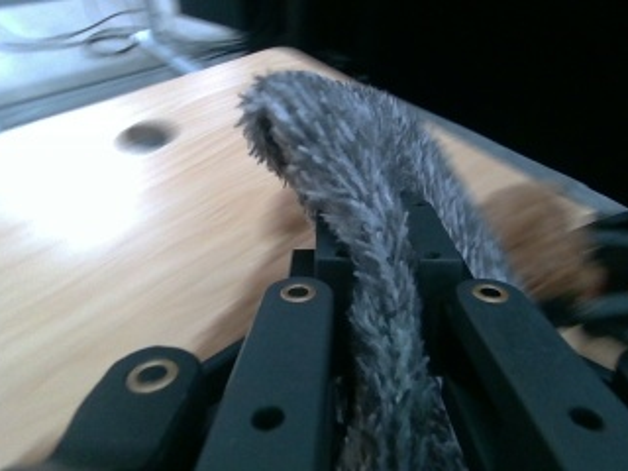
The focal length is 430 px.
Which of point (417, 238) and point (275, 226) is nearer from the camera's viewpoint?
point (417, 238)

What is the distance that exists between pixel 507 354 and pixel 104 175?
392 millimetres

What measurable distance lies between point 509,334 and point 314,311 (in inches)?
1.23

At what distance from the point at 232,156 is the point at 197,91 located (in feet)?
0.43

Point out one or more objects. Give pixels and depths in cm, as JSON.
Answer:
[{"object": "grey cloth", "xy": [369, 226], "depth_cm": 8.9}]

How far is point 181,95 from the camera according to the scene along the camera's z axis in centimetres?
48.6

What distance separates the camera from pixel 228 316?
0.29 meters

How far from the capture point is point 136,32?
196.0 centimetres

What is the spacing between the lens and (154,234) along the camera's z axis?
0.34m

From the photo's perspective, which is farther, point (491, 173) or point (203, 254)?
point (491, 173)

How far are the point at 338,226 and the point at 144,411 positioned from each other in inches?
2.05

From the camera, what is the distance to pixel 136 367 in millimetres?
64

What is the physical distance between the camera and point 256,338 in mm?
66

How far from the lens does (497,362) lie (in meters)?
0.06

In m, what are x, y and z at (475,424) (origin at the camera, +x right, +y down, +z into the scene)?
(0.025, 0.030, 0.065)

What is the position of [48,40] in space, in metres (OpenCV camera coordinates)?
(-1.115, -0.823, 1.862)

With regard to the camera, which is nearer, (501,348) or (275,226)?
(501,348)

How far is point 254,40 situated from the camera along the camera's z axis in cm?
170.2
